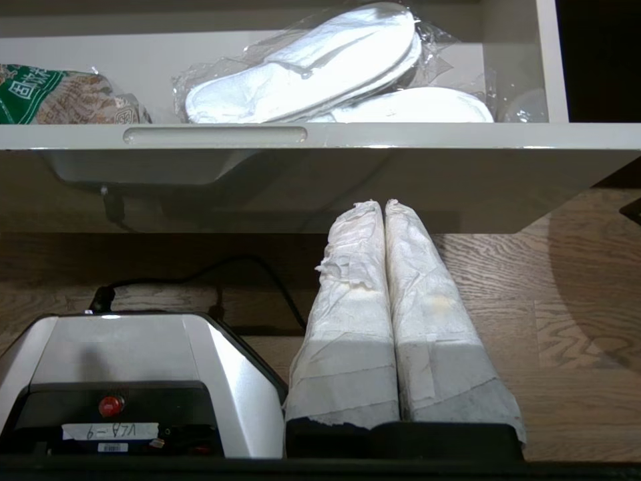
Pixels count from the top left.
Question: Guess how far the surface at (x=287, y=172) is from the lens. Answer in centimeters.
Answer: 31.5 cm or so.

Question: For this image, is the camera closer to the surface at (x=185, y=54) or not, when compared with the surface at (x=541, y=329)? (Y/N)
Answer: Y.

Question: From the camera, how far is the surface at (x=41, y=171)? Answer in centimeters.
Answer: That's 32.8 cm.

